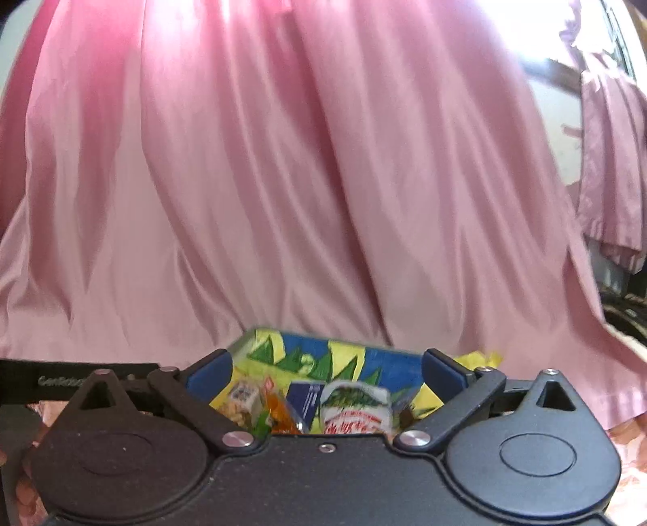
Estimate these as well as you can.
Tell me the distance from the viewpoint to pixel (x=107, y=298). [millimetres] 444 mm
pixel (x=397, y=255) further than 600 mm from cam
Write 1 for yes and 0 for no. 0
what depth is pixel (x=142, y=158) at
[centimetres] 43.4 cm
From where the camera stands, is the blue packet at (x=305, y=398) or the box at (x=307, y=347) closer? the blue packet
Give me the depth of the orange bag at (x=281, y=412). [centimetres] 25.1 cm
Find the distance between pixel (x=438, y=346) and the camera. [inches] 16.0 in
